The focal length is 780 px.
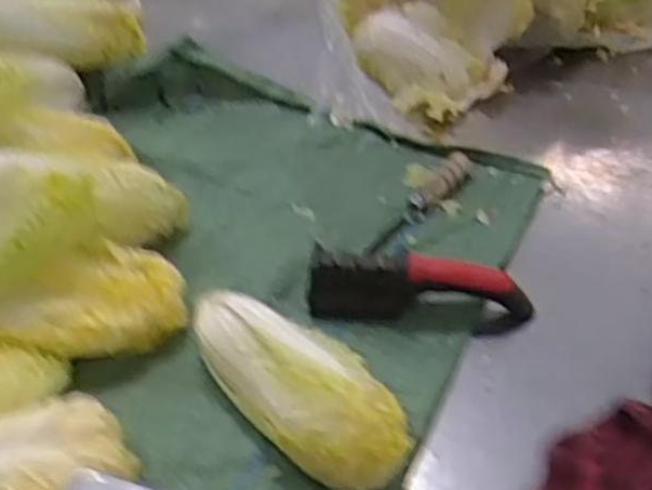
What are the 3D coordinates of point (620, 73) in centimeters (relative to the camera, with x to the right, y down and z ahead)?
(39.8, -23.2, 102.6)

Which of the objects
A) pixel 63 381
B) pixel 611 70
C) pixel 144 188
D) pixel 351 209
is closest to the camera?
pixel 63 381

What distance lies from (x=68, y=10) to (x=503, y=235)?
54.4 centimetres

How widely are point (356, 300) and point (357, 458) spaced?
18.6 centimetres

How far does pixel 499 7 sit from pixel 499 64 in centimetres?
8.3

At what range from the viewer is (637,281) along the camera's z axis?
0.763 metres

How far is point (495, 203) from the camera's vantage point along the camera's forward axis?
0.823m

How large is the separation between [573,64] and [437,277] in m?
0.478

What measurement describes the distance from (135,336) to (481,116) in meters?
0.504

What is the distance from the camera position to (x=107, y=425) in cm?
59.6

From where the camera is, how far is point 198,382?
2.176 feet

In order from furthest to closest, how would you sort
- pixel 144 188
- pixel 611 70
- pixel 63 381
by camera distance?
pixel 611 70, pixel 144 188, pixel 63 381

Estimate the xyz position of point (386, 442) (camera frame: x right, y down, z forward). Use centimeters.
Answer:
(4.5, 14.5, 56.1)

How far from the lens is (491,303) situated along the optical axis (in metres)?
0.708

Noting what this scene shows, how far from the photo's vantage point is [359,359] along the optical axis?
2.047 feet

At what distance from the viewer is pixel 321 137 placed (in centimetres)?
90.8

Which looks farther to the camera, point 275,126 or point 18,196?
point 275,126

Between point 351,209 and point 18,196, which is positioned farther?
point 351,209

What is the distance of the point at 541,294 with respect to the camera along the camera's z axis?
0.735 meters

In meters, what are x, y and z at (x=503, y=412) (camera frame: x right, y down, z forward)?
(0.155, 0.146, 0.657)

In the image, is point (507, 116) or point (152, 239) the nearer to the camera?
point (152, 239)

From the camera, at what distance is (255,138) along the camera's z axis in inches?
35.61

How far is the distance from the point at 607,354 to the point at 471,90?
394 mm
